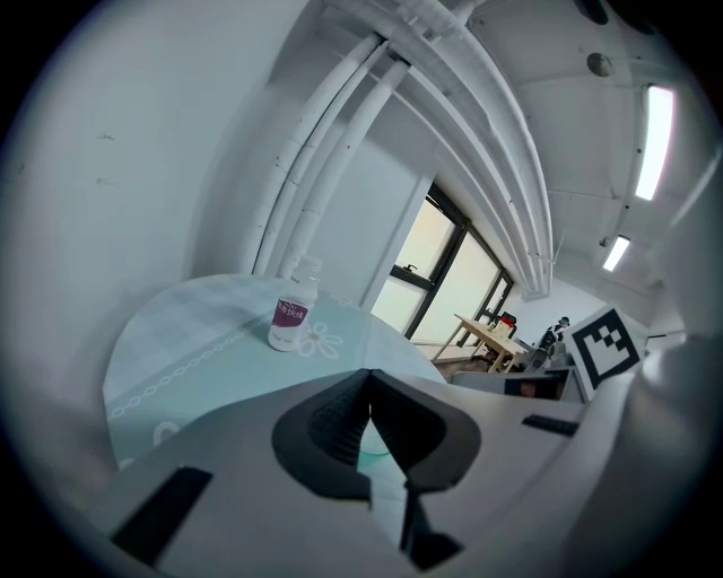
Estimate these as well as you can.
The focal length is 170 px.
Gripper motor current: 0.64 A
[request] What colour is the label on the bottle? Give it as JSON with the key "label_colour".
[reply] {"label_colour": "purple"}
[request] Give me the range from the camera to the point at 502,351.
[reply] Approximately 135.7 cm.
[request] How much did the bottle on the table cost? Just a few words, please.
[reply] Can't tell from the photo.
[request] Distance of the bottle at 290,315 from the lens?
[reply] Approximately 29.0 cm.
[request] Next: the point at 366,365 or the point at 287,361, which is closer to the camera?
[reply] The point at 287,361.
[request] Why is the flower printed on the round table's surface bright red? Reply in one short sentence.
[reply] The flower on the table isn't red; it's white.
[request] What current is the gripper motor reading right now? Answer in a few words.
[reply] 0.64 A
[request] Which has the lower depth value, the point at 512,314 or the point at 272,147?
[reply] The point at 272,147.
